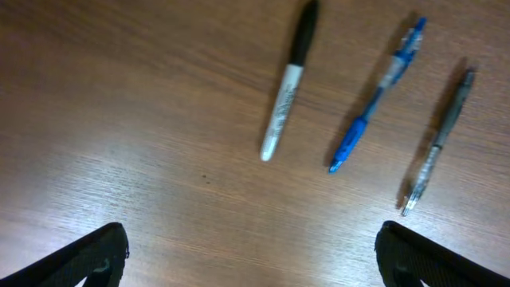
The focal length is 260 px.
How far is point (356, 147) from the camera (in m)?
0.236
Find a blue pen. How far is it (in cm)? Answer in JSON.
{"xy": [404, 54], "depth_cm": 20.2}
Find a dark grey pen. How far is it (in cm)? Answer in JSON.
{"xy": [452, 114], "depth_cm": 21.6}
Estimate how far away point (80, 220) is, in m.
0.273
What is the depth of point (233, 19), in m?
0.207
